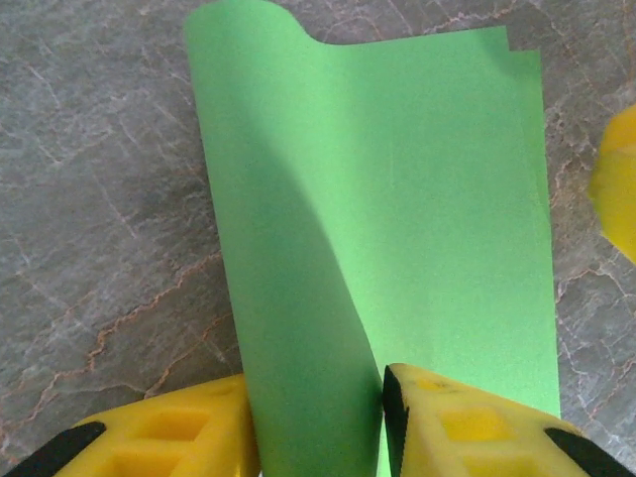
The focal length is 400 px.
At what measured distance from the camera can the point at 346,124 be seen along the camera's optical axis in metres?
0.090

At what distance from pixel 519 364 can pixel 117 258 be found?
106 millimetres

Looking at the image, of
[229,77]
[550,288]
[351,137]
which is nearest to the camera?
[229,77]

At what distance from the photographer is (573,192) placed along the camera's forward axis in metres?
0.112

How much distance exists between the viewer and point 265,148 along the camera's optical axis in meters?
0.070

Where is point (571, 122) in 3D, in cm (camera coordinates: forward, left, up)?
(11.0, -7.0, 3.2)

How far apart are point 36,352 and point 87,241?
0.081 feet

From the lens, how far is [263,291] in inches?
2.77

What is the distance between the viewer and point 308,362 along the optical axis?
7.2 cm

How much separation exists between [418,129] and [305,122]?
0.032 m

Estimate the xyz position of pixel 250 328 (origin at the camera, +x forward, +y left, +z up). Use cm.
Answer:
(7.2, 1.2, -1.6)

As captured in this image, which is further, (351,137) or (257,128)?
(351,137)

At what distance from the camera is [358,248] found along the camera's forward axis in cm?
9.3

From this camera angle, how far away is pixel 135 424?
0.067 meters

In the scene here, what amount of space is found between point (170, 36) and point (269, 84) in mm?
28

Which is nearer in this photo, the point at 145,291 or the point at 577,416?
the point at 145,291

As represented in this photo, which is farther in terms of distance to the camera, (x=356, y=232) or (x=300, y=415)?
(x=356, y=232)

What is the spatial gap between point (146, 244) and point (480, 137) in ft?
0.274

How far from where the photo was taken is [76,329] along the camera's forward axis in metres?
0.080

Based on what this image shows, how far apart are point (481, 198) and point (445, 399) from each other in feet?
0.174

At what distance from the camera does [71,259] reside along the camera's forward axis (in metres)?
0.079

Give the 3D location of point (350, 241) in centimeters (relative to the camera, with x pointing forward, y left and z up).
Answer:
(9.2, -0.8, -0.1)

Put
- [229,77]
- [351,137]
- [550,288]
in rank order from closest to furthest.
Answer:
[229,77], [351,137], [550,288]
